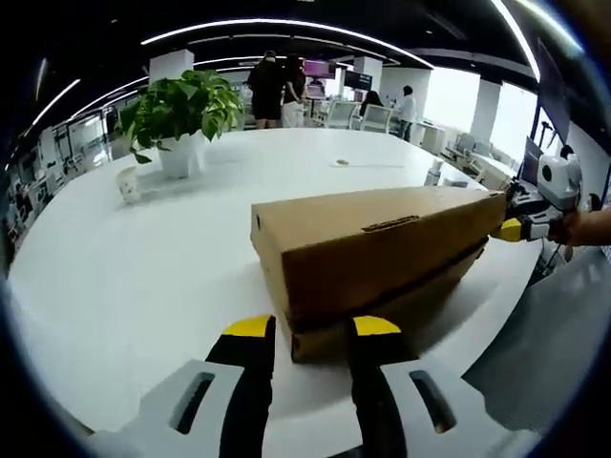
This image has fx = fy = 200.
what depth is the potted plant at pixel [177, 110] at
320 millimeters
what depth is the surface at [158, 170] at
528 millimeters
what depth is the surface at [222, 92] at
429 millimeters
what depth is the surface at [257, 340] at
82 millimeters
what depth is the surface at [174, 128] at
345 millimeters
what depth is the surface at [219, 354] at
64 millimeters
